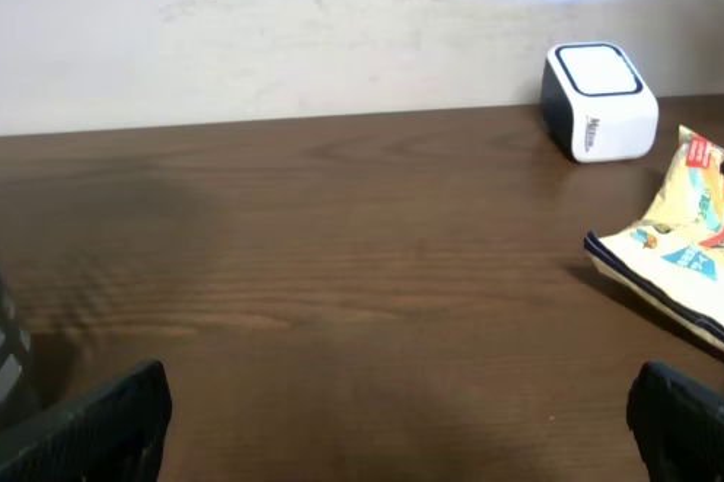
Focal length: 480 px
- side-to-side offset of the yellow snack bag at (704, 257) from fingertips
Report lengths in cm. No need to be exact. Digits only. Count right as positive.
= +21
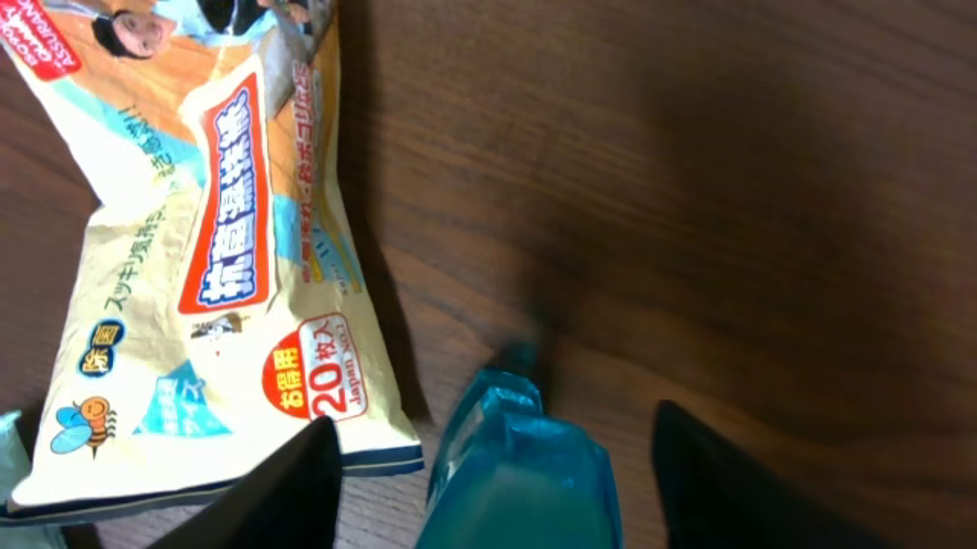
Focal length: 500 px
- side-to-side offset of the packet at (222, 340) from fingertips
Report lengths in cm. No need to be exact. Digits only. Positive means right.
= -9
